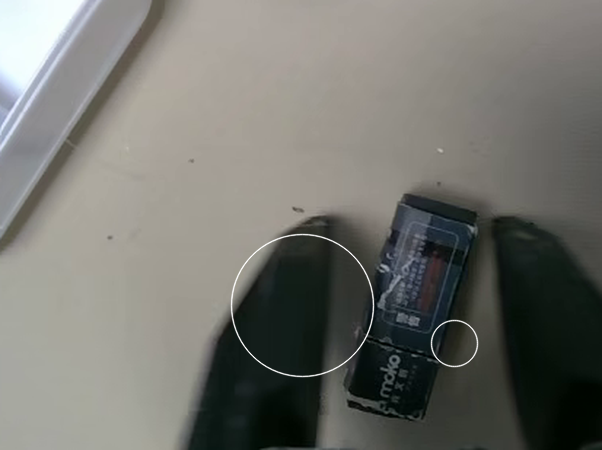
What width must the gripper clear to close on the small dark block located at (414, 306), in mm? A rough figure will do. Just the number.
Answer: 15
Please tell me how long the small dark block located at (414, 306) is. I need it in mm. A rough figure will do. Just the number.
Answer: 42
